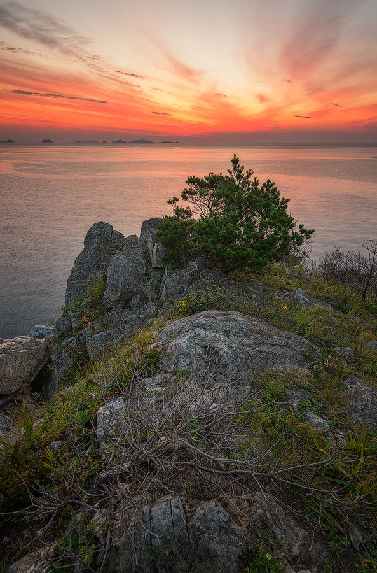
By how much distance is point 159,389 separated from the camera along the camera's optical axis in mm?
4473

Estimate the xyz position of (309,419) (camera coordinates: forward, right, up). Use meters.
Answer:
(4.09, 1.97, -2.16)

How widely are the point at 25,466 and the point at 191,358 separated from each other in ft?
9.50

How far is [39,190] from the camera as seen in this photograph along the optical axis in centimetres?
5003

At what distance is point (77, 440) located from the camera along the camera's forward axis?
13.2ft

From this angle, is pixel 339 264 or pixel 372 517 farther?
pixel 339 264

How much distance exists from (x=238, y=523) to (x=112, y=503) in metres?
1.36

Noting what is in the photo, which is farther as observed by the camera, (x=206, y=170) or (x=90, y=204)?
(x=206, y=170)

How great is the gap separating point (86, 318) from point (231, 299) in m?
7.12

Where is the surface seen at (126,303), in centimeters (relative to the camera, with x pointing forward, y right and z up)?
(1130, -280, -76)

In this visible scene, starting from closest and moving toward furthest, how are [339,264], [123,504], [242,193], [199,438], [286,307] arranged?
1. [123,504]
2. [199,438]
3. [286,307]
4. [242,193]
5. [339,264]

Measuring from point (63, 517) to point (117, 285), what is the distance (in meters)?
8.85

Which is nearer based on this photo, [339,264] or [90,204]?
[339,264]

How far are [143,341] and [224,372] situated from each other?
98.9 inches

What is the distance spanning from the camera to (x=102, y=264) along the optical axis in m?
13.5

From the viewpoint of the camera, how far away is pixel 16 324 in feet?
51.5

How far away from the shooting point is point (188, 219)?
39.5 ft

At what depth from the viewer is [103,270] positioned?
43.4ft

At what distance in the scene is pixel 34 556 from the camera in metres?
2.65

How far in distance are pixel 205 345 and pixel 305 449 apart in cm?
234

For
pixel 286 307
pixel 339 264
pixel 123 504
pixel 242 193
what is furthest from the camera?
pixel 339 264

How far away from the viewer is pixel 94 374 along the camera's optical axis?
5.44m

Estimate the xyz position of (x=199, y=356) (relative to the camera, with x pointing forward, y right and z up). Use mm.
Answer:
(4918, 223, -1359)
